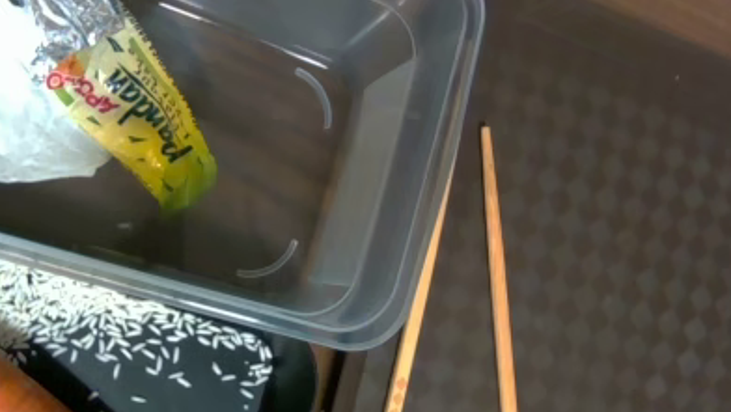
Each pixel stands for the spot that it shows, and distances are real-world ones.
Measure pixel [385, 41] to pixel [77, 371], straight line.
185 mm.

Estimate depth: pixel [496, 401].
303 mm.

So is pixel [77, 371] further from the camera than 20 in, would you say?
No.

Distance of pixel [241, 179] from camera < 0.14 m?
No.

